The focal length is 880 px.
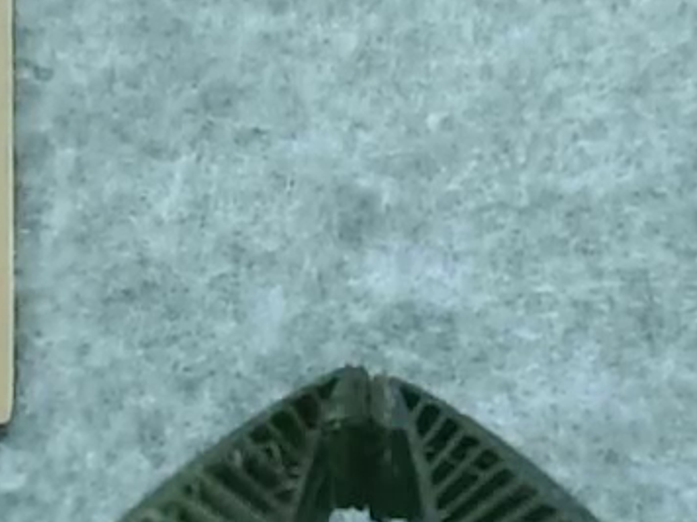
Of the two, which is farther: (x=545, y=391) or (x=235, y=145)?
(x=235, y=145)

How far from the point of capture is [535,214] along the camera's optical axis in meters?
0.140

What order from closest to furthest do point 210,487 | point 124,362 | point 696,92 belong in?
point 210,487, point 696,92, point 124,362

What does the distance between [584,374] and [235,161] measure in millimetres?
70

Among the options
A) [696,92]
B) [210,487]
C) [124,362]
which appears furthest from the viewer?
[124,362]

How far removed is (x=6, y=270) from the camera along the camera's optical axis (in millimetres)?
162

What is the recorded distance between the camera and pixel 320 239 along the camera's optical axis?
5.90 inches

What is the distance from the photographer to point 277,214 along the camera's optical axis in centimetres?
15.3

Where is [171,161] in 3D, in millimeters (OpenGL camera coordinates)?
(-31, 18, -160)

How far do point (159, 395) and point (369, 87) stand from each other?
0.208 ft

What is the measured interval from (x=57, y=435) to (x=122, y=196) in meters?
0.042

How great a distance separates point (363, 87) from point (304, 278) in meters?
0.035

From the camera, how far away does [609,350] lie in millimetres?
134

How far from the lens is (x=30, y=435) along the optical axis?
15.9cm

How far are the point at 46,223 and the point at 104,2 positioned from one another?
4.3cm

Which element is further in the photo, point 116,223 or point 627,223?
point 116,223

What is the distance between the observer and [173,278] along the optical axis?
15.6cm

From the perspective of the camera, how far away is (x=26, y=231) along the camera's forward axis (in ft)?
0.546

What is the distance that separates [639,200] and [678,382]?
0.029m

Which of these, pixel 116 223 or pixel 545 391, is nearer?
pixel 545 391

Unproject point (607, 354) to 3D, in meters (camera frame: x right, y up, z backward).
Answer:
(0.040, -0.015, -0.134)

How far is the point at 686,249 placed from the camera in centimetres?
13.2

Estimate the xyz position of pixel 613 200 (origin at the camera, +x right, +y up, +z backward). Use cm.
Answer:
(4.2, 1.0, -13.6)
